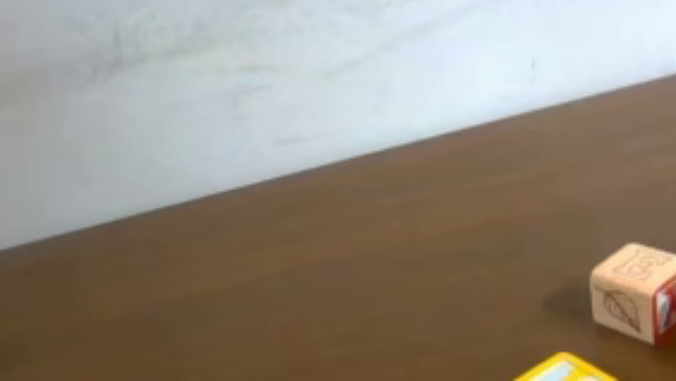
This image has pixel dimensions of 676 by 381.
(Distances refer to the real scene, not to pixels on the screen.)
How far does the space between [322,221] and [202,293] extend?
0.102 meters

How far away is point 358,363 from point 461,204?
0.537 feet

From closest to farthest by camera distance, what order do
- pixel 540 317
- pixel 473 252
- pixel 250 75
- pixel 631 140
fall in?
1. pixel 540 317
2. pixel 473 252
3. pixel 631 140
4. pixel 250 75

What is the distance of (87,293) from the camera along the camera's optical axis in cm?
53.4

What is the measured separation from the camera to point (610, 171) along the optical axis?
1.692 ft

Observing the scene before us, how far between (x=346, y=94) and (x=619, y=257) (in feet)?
0.956

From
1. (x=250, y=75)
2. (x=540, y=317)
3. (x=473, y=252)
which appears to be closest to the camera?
(x=540, y=317)

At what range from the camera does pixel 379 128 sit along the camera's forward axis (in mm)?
630

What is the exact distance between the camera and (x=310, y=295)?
46.3 cm

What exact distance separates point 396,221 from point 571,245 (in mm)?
117

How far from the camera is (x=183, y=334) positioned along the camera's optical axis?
0.459 metres

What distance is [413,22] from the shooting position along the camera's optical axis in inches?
23.62

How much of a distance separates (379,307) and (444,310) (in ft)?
0.120

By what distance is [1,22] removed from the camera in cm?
57.6

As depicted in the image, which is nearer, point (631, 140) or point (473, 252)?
point (473, 252)

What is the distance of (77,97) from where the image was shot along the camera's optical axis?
602mm

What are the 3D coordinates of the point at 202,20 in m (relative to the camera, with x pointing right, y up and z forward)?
(-0.102, 0.125, 0.587)

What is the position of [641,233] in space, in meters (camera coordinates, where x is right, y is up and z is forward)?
(0.162, -0.025, 0.445)

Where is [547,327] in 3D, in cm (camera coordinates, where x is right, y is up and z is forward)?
(10.1, -6.8, 39.0)

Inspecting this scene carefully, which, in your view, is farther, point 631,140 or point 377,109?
point 377,109

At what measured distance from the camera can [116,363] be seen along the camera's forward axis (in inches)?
17.51

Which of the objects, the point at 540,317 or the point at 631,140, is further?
the point at 631,140

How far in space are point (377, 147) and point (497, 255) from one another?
0.660ft
